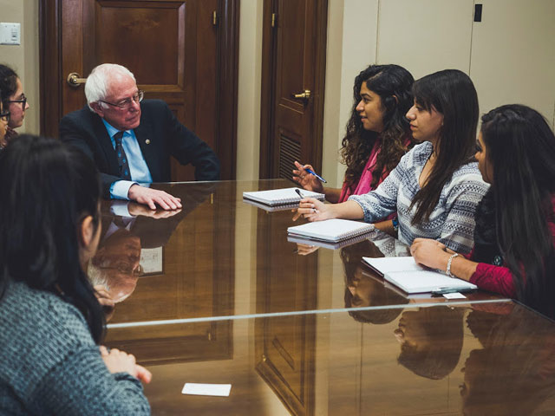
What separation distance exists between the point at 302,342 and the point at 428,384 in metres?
0.29

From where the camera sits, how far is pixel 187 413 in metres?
1.25

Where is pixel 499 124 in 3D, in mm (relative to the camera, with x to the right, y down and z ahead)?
(578, -218, 2008)

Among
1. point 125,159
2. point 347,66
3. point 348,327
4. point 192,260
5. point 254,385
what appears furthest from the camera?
point 347,66

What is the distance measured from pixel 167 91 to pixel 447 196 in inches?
115

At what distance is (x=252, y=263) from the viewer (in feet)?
7.12

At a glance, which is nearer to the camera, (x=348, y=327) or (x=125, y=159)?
(x=348, y=327)

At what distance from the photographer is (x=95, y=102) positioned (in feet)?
10.5

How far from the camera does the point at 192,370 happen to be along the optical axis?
1.42 metres

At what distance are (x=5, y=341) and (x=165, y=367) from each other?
1.35 feet

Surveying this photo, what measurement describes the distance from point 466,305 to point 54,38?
365 cm

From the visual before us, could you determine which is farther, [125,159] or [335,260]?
[125,159]

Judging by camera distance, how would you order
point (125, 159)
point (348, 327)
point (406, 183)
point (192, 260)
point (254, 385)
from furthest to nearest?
1. point (125, 159)
2. point (406, 183)
3. point (192, 260)
4. point (348, 327)
5. point (254, 385)

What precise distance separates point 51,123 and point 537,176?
138 inches

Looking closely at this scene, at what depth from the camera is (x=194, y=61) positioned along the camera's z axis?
5.02 m

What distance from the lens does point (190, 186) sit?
3254 millimetres

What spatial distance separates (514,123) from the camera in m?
1.99

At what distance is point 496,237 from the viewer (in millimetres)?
2078

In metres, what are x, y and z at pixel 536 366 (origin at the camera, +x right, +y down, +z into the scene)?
(0.49, 0.30, 1.47)

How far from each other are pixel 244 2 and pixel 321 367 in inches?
155

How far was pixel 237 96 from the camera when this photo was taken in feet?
16.8

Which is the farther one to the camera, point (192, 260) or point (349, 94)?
point (349, 94)

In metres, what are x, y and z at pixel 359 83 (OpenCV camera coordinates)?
(0.35, -0.53, 3.29)
